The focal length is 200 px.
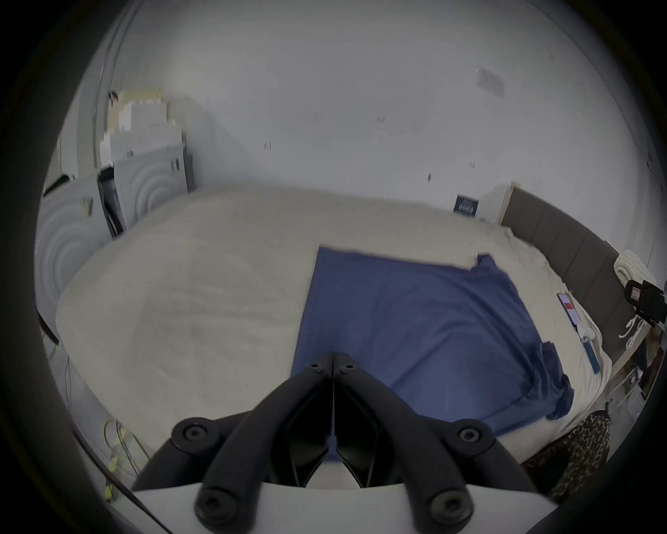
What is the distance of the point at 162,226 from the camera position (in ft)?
1.835

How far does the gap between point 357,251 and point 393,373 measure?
1.072 ft

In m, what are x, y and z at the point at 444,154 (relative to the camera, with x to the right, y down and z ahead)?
(0.647, -0.663, 0.918)

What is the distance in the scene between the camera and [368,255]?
1.646 feet

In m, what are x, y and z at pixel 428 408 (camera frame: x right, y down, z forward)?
(0.133, 0.199, 0.211)

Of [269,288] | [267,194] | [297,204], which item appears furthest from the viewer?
[267,194]

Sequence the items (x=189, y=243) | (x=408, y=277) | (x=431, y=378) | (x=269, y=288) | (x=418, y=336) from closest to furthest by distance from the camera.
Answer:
1. (x=431, y=378)
2. (x=418, y=336)
3. (x=269, y=288)
4. (x=408, y=277)
5. (x=189, y=243)

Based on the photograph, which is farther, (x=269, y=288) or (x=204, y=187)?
(x=204, y=187)

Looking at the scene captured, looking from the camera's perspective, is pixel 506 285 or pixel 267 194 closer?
pixel 506 285

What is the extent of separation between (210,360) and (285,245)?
0.339m

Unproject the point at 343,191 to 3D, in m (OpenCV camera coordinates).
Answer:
(0.052, -0.453, 1.120)

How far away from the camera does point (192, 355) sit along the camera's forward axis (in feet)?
0.771

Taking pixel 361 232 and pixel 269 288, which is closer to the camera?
pixel 269 288

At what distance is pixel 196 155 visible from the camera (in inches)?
39.95

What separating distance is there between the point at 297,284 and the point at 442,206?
3.662ft

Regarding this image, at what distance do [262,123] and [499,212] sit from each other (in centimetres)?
163.8

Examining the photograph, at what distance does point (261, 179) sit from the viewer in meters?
1.116

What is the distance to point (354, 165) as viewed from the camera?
1.028m

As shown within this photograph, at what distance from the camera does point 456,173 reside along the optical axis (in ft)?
3.169

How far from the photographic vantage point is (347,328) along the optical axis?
31.9cm

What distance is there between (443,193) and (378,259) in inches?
35.70

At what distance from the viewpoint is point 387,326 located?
329mm

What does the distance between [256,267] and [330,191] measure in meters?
0.855
